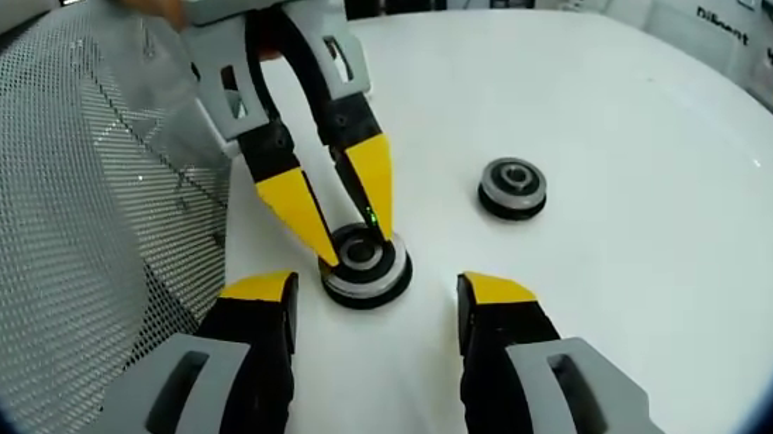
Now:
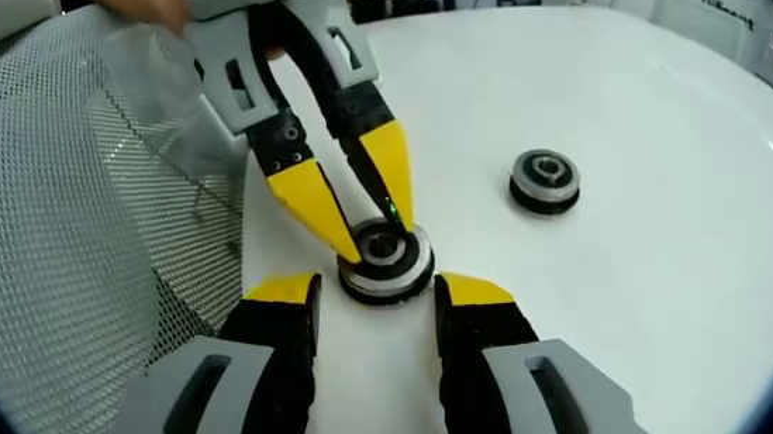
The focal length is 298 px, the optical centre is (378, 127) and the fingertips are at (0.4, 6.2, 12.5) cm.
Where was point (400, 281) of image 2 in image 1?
[376, 285]
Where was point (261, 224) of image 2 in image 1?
[245, 222]
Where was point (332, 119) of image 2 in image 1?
[323, 125]
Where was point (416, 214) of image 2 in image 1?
[394, 225]
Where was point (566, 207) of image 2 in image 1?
[532, 214]
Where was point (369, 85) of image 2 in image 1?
[360, 97]
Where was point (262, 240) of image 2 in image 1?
[247, 237]
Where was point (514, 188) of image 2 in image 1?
[482, 194]
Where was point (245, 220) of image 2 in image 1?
[230, 215]
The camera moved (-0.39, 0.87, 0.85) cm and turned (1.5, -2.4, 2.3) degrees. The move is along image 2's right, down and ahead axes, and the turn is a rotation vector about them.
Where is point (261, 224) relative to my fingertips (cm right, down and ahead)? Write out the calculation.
In image 1: (245, 222)
Lens distortion: noticeable, but triangulation still works here
Without the rotation = (245, 222) rotated by (-1.5, 2.4, -2.3) degrees = (263, 234)
Parallax in y = 234 - 224 = 10 px
Pixels from centre = 234 - 127 = 107 px
Depth = (focal length * move down - pixels from centre * move ahead) / parallax = (298 * 0.87 - 107 * 0.85) / 10 = (259.26 - 90.95) / 10 = 168.31 / 10 = 16.8 cm
Right of the camera ~ -7.2 cm
Down from the camera ~ 6.0 cm
From the fingertips = (right, down, depth) - fingertips = (-7.2, 6.0, 16.8) - (0.4, 6.2, 12.5) = (-7.6, -0.2, 4.3) cm
Would closing now pinch that exact spot? no
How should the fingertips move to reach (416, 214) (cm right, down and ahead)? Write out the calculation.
In image 1: (394, 225)
Lens distortion: too large to triangulate
Depth ~ 15.9 cm
Right of the camera ~ 2.1 cm
Down from the camera ~ 4.8 cm
From the fingertips = (right, down, depth) - fingertips = (2.1, 4.8, 15.9) - (0.4, 6.2, 12.5) = (1.7, -1.4, 3.4) cm
Would closing now pinch that exact spot? no
